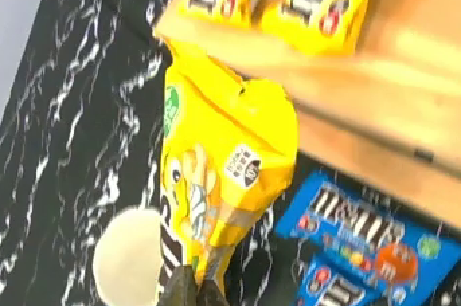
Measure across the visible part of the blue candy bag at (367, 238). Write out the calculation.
Actual size ~ 13.6 cm
Endpoints: (297, 194), (438, 283)
Apparent size = sqrt((438 - 297)**2 + (283 - 194)**2) = 167 px
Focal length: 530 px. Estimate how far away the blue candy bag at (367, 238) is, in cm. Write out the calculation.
Depth = focal length * actual size / apparent size = 530 * 13.6 / 167 = 43.2 cm
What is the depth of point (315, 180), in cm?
46.2
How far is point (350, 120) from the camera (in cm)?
28.8
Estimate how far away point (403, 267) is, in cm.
39.6
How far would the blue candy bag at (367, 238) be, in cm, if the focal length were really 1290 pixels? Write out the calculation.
Depth = focal length * actual size / apparent size = 1290 * 13.6 / 167 = 105.1 cm
